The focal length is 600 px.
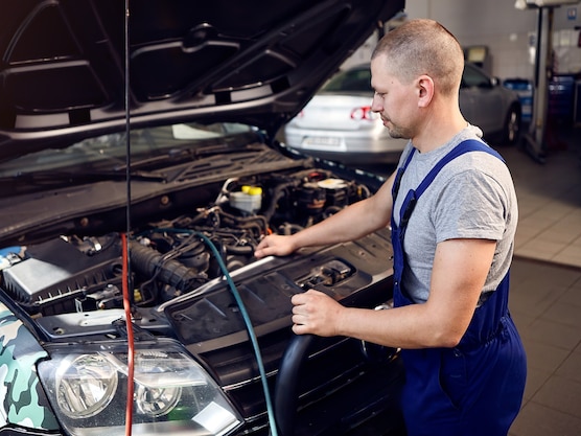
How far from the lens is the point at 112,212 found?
2.32m

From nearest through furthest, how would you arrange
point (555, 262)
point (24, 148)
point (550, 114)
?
point (24, 148), point (555, 262), point (550, 114)

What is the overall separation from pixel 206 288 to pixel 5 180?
98 cm

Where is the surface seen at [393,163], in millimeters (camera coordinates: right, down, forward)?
(1217, -643, 7143)

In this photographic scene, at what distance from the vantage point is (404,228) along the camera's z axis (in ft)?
5.19

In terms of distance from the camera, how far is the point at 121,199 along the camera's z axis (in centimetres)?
232

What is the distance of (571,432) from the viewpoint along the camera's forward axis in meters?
2.52

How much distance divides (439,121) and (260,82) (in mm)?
1531

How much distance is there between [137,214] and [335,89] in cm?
568

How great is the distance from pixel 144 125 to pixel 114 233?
0.58 m

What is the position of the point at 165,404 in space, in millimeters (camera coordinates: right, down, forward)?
(-306, 456, 1465)

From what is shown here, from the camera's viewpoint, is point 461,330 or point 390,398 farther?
point 390,398

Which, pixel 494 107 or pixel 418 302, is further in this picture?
pixel 494 107

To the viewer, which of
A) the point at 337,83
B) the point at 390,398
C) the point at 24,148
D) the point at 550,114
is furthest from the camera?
the point at 550,114

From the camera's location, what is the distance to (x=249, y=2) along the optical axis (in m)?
2.31

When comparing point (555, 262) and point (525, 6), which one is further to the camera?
point (525, 6)

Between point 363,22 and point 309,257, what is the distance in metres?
1.28

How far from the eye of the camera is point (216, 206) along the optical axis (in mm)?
2548

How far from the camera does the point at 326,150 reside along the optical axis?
678 cm

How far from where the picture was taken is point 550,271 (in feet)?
14.0

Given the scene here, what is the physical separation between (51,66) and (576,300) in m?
3.29

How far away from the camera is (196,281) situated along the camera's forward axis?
6.24ft

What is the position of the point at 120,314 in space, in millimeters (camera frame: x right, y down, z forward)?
(-465, 263, 1633)
